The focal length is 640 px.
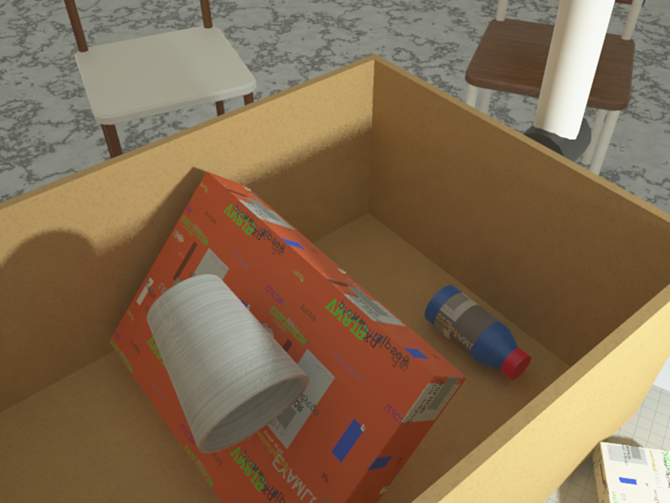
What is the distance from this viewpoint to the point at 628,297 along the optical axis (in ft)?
1.858

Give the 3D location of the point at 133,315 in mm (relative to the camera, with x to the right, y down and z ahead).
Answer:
(-198, 63, 632)

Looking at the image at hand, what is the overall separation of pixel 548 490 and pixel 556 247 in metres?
0.217

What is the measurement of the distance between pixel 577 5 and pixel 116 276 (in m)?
0.485

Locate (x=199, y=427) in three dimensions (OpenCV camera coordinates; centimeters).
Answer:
(-9.1, 11.8, 43.3)

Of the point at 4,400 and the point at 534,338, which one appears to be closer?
the point at 4,400

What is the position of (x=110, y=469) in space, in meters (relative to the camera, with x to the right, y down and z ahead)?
(-0.204, 0.198, 0.588)

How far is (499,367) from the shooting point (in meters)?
0.641

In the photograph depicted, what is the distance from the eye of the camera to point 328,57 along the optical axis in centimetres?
284.2

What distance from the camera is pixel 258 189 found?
2.272 ft

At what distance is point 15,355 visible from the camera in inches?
23.83

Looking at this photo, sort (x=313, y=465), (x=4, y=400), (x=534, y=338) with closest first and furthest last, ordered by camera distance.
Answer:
(x=313, y=465), (x=4, y=400), (x=534, y=338)

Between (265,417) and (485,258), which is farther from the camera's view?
(485,258)

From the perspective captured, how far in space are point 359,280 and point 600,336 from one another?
271mm

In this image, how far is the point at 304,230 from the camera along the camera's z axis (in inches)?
30.78

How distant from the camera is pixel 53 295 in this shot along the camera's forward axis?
1.953 feet

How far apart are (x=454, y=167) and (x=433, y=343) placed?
188 millimetres

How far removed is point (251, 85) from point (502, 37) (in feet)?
2.572

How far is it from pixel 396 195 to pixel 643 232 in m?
0.314

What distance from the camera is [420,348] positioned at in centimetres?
48.1

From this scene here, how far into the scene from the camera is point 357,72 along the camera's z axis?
0.692 meters

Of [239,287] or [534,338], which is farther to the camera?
[534,338]

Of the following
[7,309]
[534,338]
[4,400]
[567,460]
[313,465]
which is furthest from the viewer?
[534,338]
